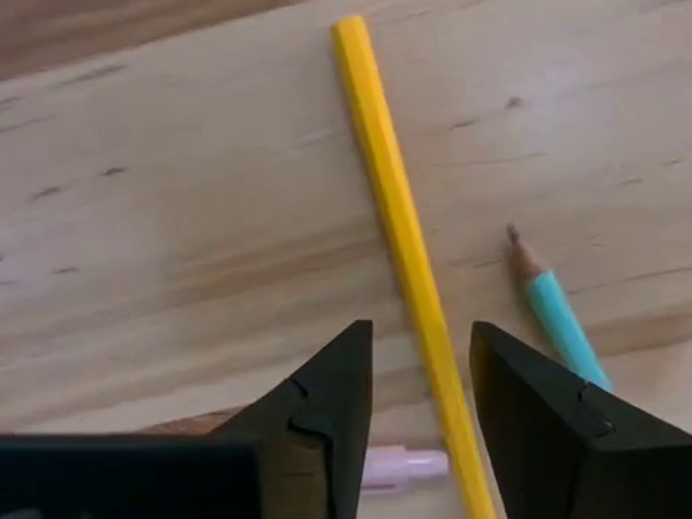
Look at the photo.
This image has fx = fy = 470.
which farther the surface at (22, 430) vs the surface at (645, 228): the surface at (22, 430)
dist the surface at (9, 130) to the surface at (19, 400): 0.067 m
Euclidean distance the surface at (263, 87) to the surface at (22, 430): 0.108 m
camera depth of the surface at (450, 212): 0.107 m
